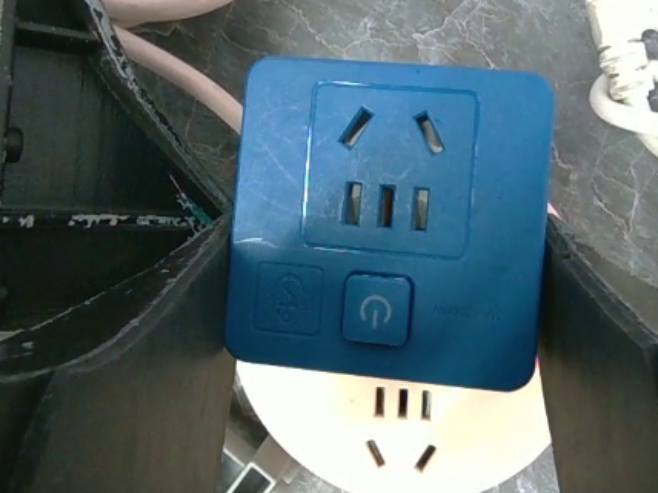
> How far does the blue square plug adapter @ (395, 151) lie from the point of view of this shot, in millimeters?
Roughly 124 millimeters.
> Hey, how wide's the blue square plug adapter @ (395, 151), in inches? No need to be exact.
Roughly 2 inches.
